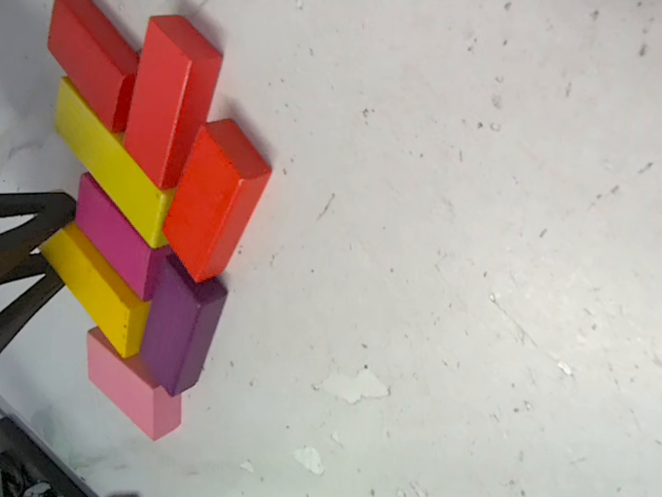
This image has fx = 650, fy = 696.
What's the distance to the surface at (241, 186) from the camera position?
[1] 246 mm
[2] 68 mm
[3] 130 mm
[1]

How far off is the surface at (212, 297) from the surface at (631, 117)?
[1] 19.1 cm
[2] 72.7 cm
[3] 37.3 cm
[1]

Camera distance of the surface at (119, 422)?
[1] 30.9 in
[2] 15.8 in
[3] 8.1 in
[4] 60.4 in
[2]

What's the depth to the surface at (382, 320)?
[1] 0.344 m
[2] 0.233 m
[2]

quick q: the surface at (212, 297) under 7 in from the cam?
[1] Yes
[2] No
[2]

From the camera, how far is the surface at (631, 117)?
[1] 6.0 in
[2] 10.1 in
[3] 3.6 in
[1]

